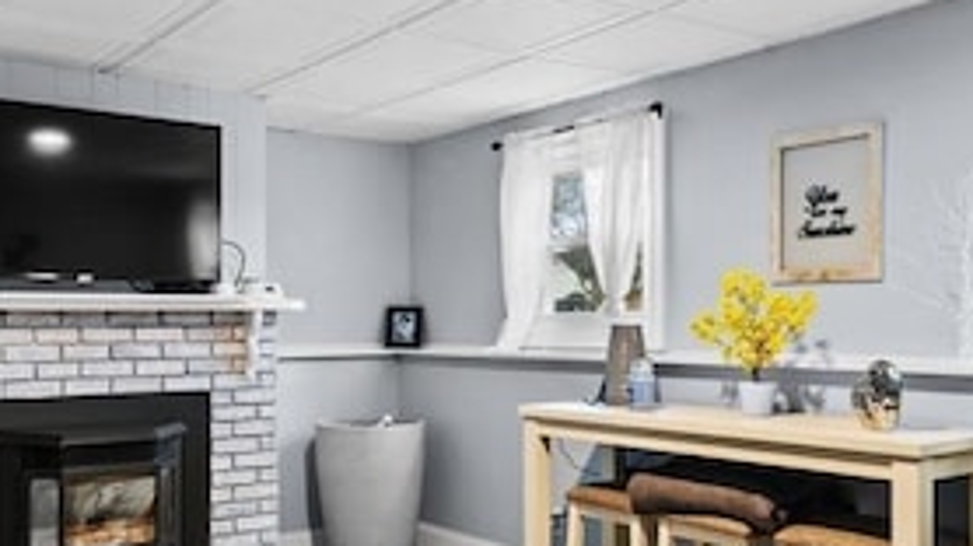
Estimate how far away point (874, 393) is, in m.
3.186
